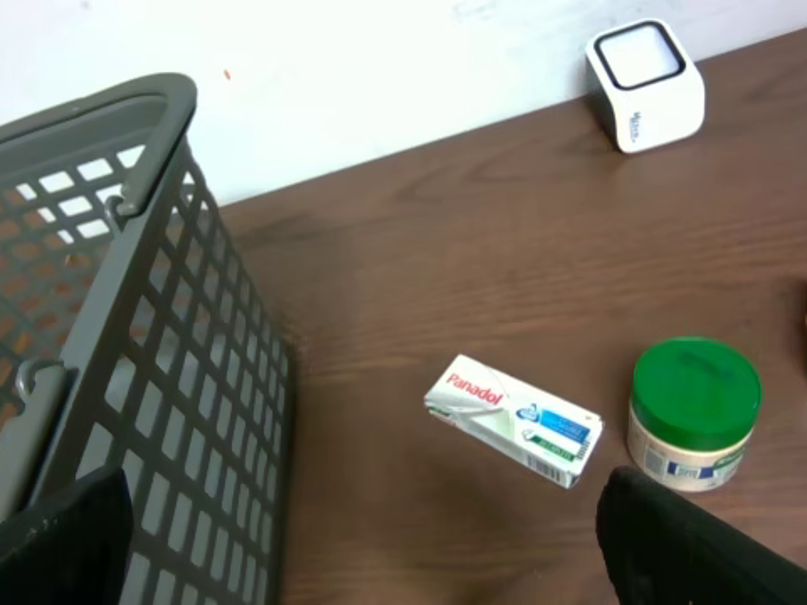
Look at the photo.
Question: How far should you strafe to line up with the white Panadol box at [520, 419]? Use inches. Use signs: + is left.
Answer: -4.3

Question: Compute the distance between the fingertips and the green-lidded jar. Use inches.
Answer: 11.1

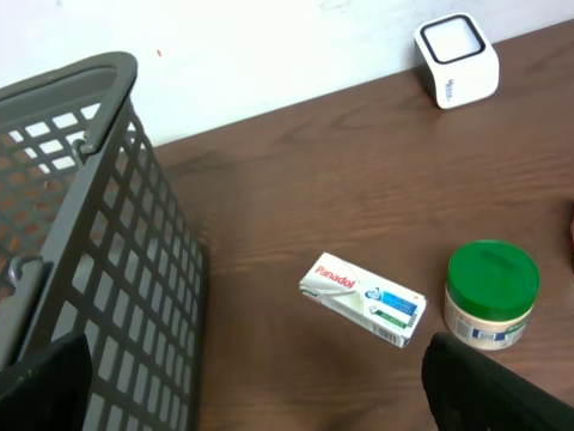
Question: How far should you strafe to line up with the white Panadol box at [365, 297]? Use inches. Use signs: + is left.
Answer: -4.3

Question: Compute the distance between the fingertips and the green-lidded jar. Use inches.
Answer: 11.1

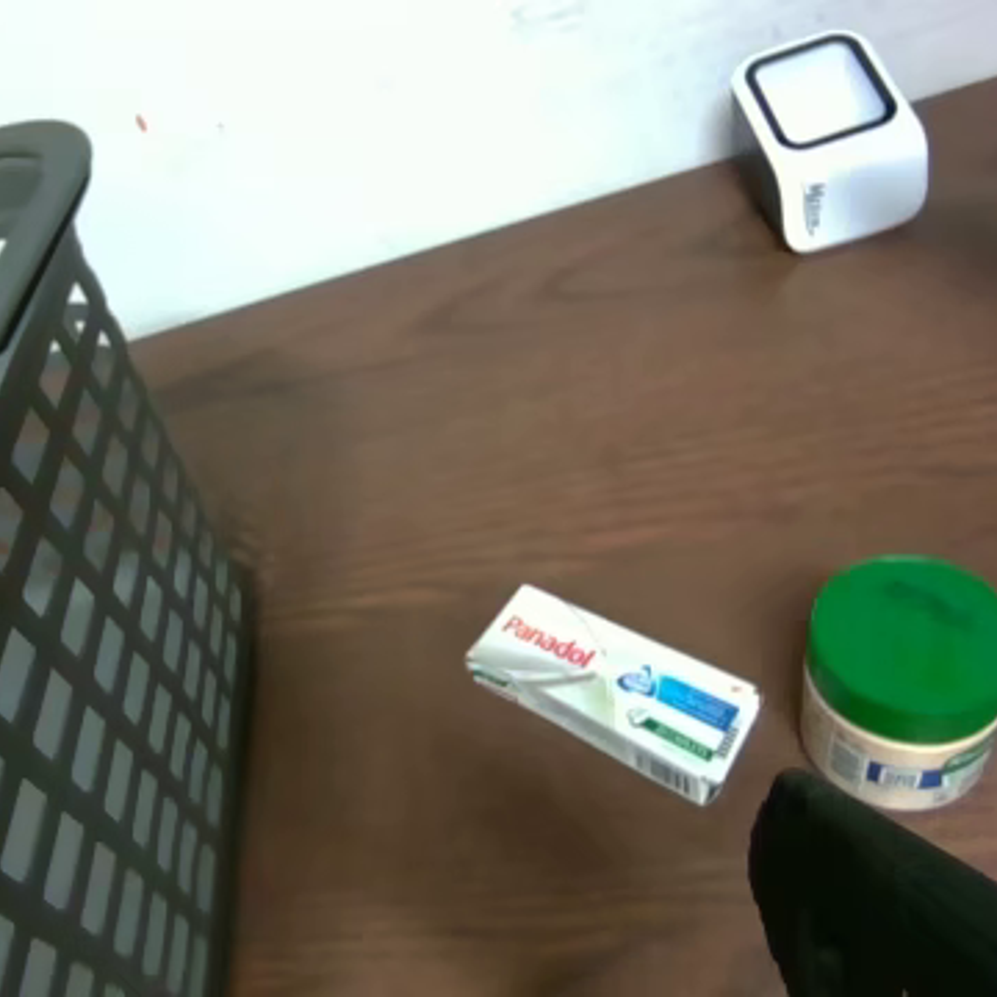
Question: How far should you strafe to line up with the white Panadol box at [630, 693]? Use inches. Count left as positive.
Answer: -4.4

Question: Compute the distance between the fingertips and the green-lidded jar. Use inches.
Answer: 11.2

